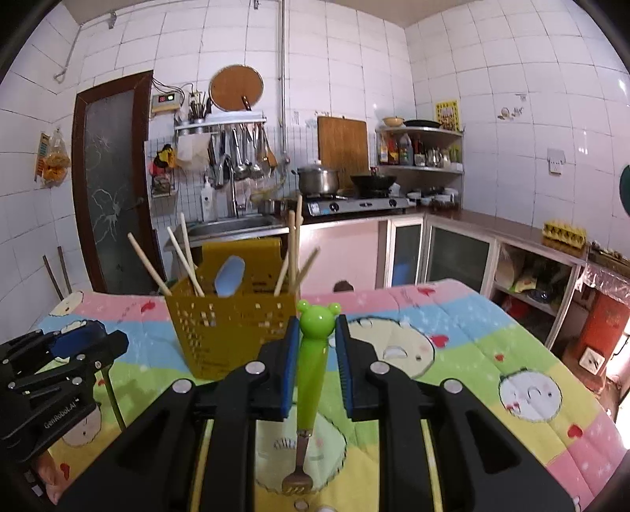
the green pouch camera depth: not in view
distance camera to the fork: 11cm
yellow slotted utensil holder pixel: column 228, row 335
